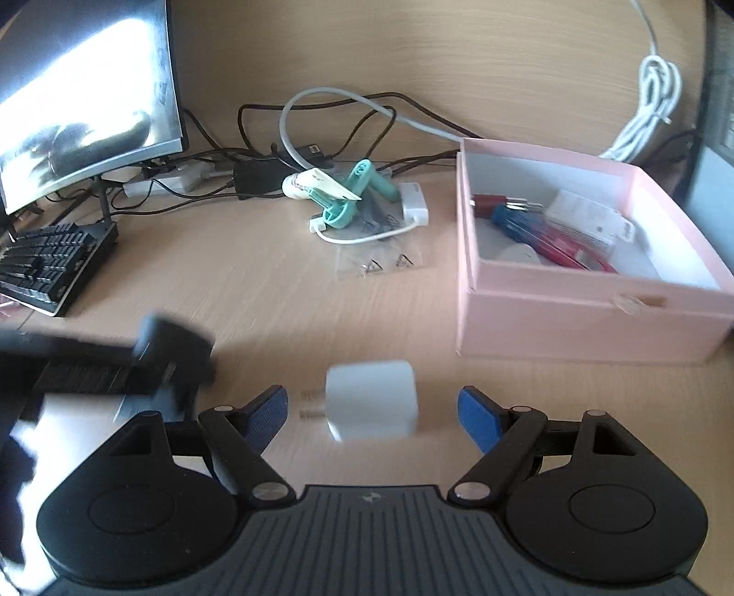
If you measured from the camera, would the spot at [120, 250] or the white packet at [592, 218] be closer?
the white packet at [592, 218]
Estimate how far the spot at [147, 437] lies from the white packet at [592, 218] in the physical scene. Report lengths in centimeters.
33.1 cm
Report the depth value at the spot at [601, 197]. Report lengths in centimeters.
27.9 cm
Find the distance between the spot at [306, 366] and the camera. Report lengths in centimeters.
20.4 cm
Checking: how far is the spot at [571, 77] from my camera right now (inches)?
10.3 in
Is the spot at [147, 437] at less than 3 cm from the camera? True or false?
false
